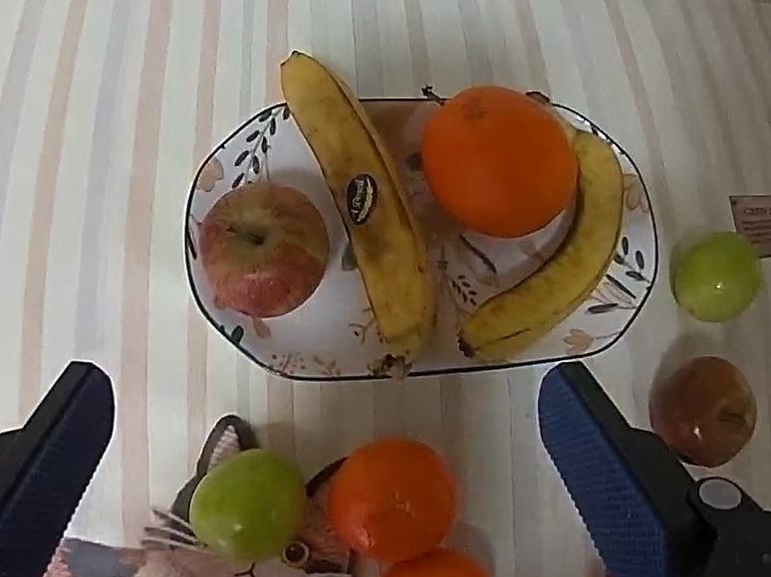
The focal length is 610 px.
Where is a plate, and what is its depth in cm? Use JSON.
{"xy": [327, 338], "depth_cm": 31.9}
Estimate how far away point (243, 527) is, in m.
0.25
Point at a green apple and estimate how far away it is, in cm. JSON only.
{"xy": [719, 271], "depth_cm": 31.2}
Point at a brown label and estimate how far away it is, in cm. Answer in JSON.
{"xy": [769, 221], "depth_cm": 37.1}
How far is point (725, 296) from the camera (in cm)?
31.0
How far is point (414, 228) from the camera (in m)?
0.31
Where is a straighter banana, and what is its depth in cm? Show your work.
Pixel: (360, 167)
Endpoints: (309, 56), (425, 342)
Span in the image = sqrt((425 - 309)^2 + (342 - 56)^2) = 309 px
Physical span ≈ 16.3 cm
Depth = focal length * physical span / span in the image = 610 * 16.3 / 309 = 32.2 cm
